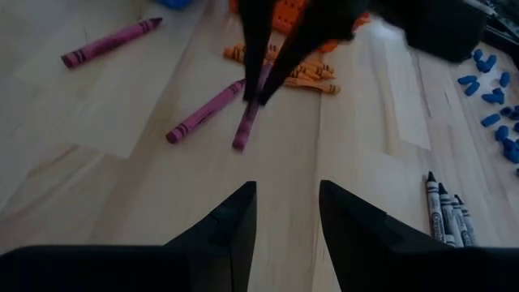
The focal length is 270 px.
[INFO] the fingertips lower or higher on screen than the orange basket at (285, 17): lower
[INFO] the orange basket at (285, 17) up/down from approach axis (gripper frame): 8.6 cm up
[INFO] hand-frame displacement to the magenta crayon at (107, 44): 13.3 cm left, 5.9 cm up, 12.8 cm forward
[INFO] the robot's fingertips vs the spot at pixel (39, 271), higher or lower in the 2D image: higher
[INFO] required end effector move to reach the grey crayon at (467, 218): 17.8 cm right, 9.0 cm down, 10.7 cm forward
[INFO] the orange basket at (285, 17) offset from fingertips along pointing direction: 21.2 cm
